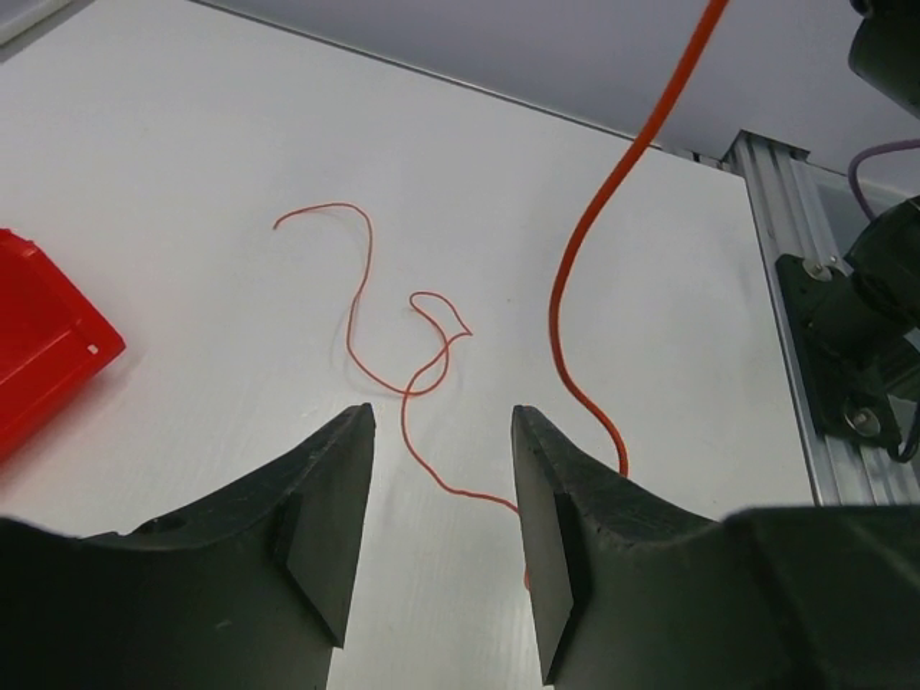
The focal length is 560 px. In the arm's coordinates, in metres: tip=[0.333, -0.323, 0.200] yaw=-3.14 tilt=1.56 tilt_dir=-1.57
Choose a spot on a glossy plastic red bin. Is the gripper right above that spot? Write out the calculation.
Glossy plastic red bin: pixel (59, 341)
Where the gripper would land: (385, 600)
Gap right in the image ≈ -0.183 m
Gap up in the image ≈ 0.105 m
Image right, in the arm's axes = (cos(yaw), sin(yaw)) = (cos(-3.14), sin(-3.14)) = (-1.000, -0.002)
Image up, in the arm's axes = (-sin(yaw), cos(yaw)) = (0.002, -1.000)
Move = gap right × image right + gap up × image up = -0.183 × (-1.000, -0.002) + 0.105 × (0.002, -1.000) = (0.183, -0.105) m
Target = tip + move = (0.333, -0.323) + (0.183, -0.105) = (0.516, -0.428) m
Distance to move = √(0.183² + (-0.105)²) = 0.211 m
Lined up (within 0.02 m)? 0.211 ≥ 0.02, so no
